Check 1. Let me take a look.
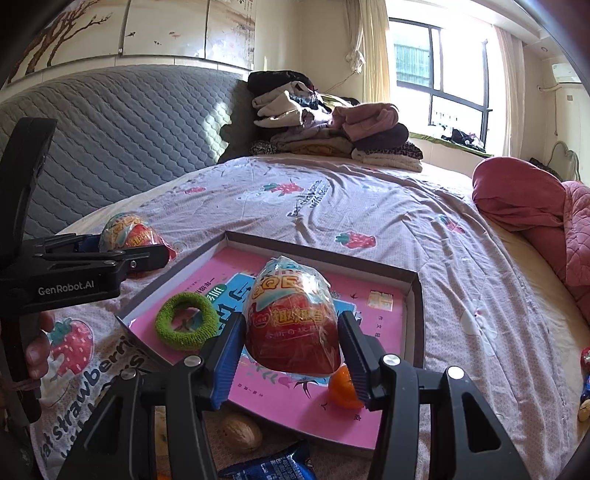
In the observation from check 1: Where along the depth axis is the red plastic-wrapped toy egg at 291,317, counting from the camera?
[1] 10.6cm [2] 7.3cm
[1]
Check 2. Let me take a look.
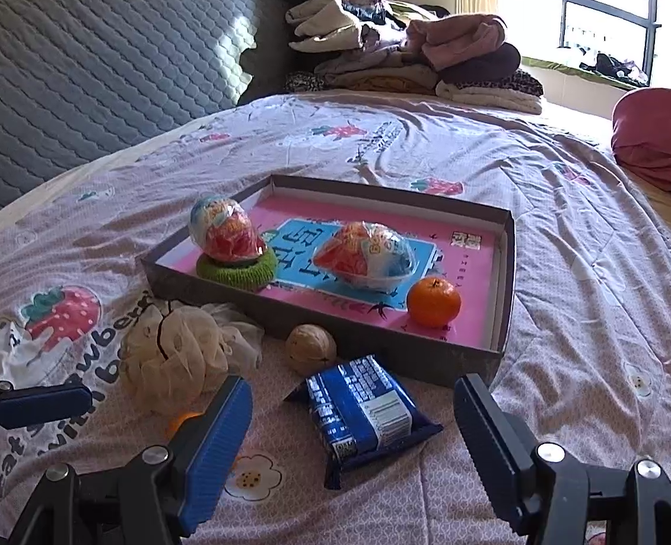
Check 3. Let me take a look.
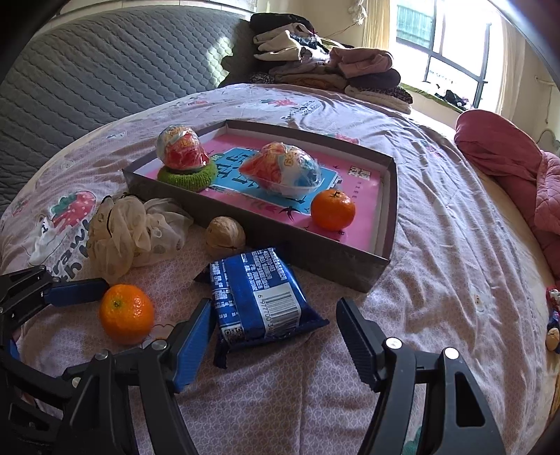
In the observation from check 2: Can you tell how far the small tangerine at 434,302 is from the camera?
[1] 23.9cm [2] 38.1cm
[1]
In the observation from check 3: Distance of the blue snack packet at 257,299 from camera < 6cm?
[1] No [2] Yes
[1]
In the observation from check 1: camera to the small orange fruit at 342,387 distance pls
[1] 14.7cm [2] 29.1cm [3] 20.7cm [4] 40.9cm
[1]
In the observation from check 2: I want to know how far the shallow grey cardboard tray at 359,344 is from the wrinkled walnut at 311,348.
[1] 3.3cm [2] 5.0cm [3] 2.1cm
[1]
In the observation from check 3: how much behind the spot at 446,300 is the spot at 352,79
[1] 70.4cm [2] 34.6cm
[1]
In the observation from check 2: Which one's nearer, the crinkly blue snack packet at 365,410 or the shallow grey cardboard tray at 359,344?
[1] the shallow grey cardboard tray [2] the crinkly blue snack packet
[2]
